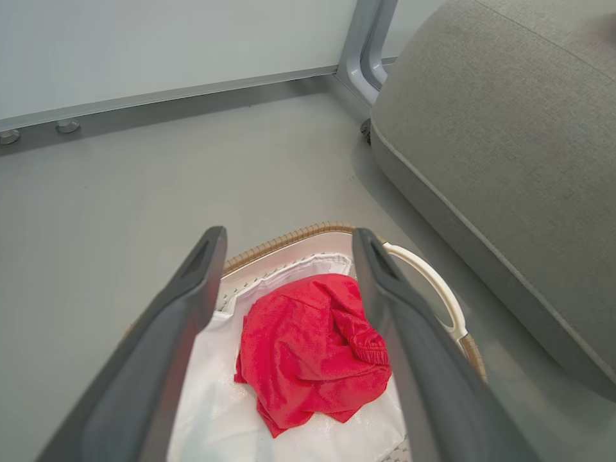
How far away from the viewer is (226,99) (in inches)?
25.66

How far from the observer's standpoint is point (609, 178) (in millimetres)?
311

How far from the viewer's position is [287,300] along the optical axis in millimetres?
314

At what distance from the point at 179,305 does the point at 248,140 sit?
0.569m

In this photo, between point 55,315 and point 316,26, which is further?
point 316,26

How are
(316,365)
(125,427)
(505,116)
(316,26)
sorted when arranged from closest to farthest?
(125,427) < (316,365) < (505,116) < (316,26)

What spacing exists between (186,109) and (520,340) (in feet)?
2.340

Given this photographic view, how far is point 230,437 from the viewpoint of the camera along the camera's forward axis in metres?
0.290

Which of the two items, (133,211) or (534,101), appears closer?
(534,101)

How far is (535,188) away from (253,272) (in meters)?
0.323

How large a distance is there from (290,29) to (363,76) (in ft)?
0.657

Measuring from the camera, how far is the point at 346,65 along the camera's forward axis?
676mm

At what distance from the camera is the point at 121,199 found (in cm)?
46.4

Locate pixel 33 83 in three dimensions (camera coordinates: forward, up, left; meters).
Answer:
(0.388, 0.206, 0.384)

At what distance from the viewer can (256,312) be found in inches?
12.66

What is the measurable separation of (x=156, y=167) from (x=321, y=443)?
46.6 cm

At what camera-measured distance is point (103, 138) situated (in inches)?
20.48

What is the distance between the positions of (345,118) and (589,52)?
1.462 feet

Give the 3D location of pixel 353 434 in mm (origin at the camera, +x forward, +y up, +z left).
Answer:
(327, -208, -47)

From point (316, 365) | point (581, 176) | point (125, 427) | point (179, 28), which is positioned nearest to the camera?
point (125, 427)

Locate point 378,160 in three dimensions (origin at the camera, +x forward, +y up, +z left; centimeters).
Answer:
(55.5, 12.5, -12.3)

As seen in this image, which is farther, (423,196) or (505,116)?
(423,196)

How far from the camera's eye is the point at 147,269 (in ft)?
1.371
